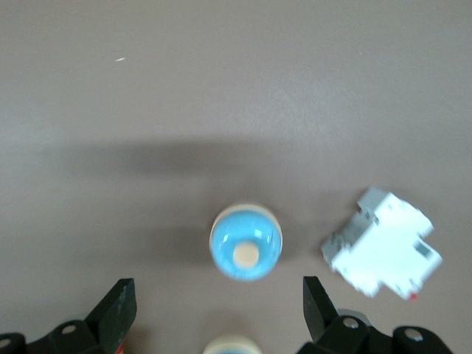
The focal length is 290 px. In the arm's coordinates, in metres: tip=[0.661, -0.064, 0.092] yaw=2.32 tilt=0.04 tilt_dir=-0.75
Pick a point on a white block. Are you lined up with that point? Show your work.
White block: at (383, 243)
Spot straight below the gripper: (225, 247)
Gap right in the image ~ 0.122 m
Gap up in the image ~ -0.001 m
Image right, in the arm's axes = (cos(yaw), sin(yaw)) = (cos(2.32), sin(2.32)) = (-0.681, 0.732)
Image up, in the arm's axes = (-sin(yaw), cos(yaw)) = (-0.732, -0.681)
Move = gap right * image right + gap up * image up = 0.122 * (-0.681, 0.732) + (-0.001) * (-0.732, -0.681) = (-0.082, 0.090) m
Goal = tip + move = (0.661, -0.064) + (-0.082, 0.090) = (0.579, 0.026) m
Length of the move = sqrt((-0.082)**2 + 0.090**2) = 0.122 m
Lined up (within 0.02 m)? 0.122 >= 0.02, so no
